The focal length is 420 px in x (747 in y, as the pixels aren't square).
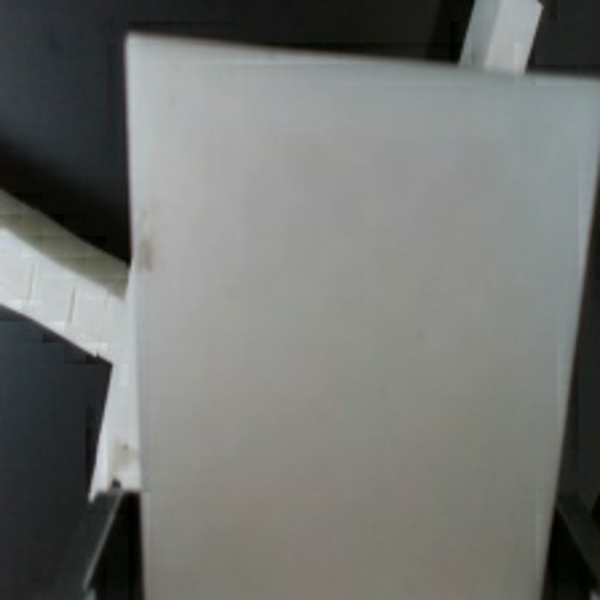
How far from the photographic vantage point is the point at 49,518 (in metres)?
0.26

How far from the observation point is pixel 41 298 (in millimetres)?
210

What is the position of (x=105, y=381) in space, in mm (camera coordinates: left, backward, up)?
(116, -248, -28)

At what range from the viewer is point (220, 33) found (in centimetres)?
22.1

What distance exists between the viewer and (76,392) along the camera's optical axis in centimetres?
24.8

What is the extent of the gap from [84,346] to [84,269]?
0.02m

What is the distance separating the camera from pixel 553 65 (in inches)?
9.38

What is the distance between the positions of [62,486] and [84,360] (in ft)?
0.16

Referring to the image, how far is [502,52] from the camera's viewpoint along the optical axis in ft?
0.67

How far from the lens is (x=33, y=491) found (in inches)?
10.08

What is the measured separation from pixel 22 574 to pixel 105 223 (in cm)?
14.2

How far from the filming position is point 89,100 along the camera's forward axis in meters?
0.22

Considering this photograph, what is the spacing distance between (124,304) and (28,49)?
0.289ft

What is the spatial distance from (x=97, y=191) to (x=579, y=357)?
295 millimetres

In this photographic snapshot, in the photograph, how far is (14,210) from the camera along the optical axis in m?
0.22

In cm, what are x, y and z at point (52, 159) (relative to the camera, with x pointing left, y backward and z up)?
(13.3, -22.5, 4.1)

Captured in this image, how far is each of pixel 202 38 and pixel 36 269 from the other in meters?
0.10

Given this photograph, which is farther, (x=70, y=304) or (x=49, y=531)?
(x=49, y=531)

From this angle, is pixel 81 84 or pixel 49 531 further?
pixel 49 531

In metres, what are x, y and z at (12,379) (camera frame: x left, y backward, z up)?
(0.168, -0.244, -0.027)

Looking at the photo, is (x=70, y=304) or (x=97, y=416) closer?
(x=70, y=304)
